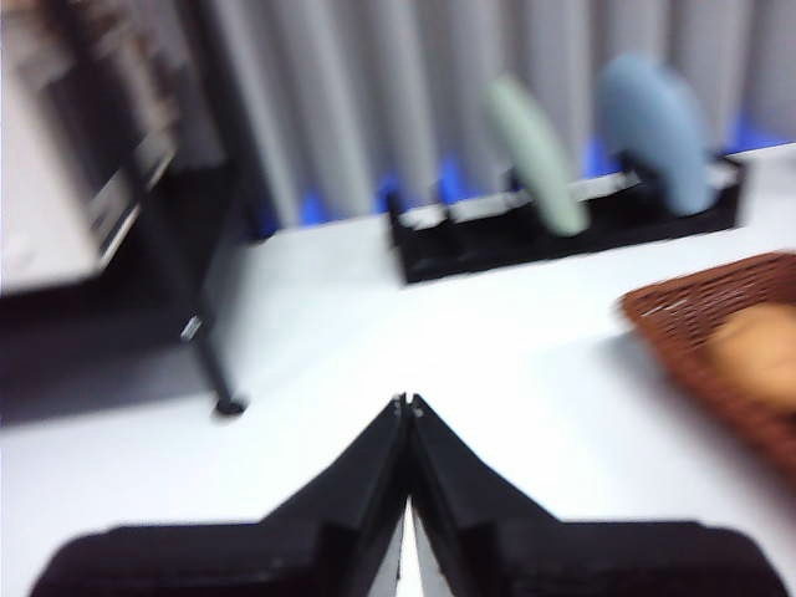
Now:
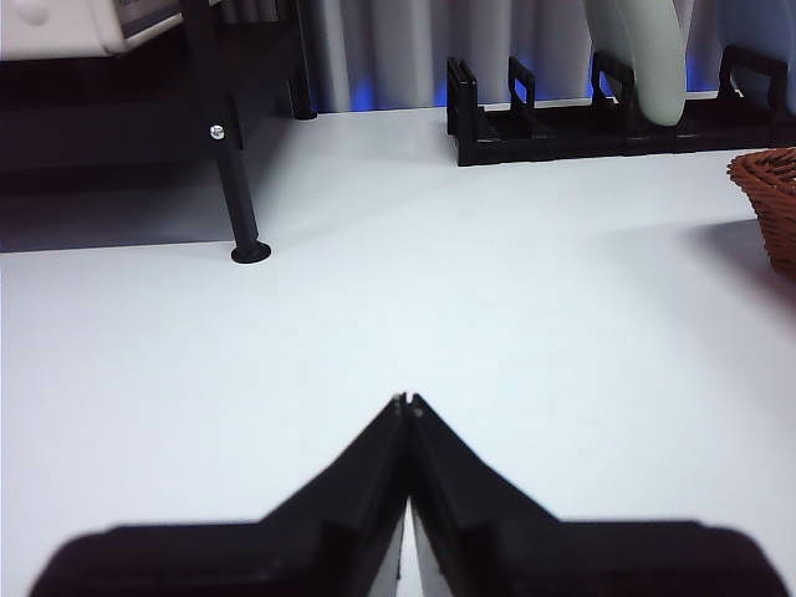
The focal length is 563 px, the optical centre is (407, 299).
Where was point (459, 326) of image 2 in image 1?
hidden
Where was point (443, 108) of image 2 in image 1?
[384, 218]
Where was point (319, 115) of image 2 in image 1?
[272, 234]
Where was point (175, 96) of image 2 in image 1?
[154, 301]
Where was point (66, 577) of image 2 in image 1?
on the gripper
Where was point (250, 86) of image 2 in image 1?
[215, 267]
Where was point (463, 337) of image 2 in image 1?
hidden
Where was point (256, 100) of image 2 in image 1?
[220, 274]
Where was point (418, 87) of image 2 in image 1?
[358, 195]
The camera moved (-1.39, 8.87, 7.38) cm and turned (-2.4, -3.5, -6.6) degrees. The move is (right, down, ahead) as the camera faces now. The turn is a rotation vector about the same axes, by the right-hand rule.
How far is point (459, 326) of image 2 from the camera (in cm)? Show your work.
In image 1: hidden, so can't triangulate
Estimated depth: about 33.4 cm
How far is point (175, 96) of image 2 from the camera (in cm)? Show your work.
In image 1: (154, 301)
Lens distortion: small
Corrected for the turn = (154, 301) rotated by (2.4, 3.5, 6.6) degrees = (197, 251)
Disparity in y = 251 - 96 = 155 px
Pixels from centre = 251 - 299 = -48 px
Depth = (focal length * move down - pixels from centre * move ahead) / disparity = (563 * 8.87 - (-48) * 7.38) / 155 = (4993.81 - (-354.24)) / 155 = 5348.05 / 155 = 34.5 cm
